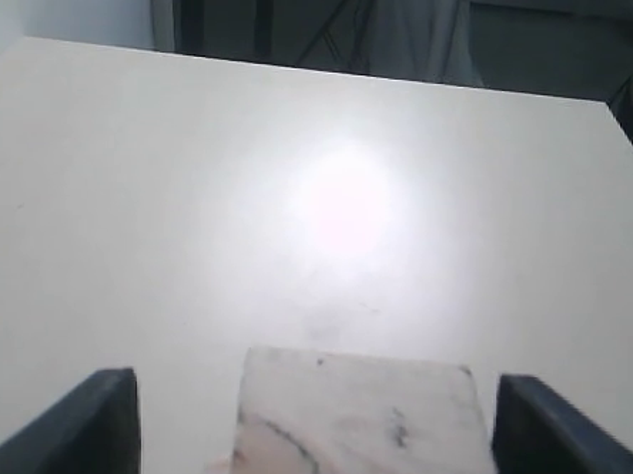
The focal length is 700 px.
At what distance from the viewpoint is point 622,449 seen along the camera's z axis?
93 millimetres

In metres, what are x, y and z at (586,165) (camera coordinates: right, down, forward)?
(0.267, -0.070, 0.697)

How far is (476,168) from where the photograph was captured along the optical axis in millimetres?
672

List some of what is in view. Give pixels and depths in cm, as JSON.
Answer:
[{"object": "top cube", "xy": [355, 466], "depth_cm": 10.2}]

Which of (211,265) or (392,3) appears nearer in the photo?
(211,265)

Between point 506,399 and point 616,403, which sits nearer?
point 506,399

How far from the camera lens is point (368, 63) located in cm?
246.5

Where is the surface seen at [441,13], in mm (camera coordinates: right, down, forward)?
(333, -597, 1879)

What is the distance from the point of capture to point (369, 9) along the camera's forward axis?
7.864ft

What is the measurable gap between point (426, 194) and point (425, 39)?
1.633 m

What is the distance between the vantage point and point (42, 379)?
1.335 feet

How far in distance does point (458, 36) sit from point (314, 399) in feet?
6.629

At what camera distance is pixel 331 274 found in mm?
516

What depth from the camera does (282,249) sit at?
53.4 centimetres

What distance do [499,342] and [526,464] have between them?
0.382 m

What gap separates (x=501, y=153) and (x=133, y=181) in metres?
0.358

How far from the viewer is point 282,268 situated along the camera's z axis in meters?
0.515

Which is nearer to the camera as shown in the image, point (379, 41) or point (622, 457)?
point (622, 457)
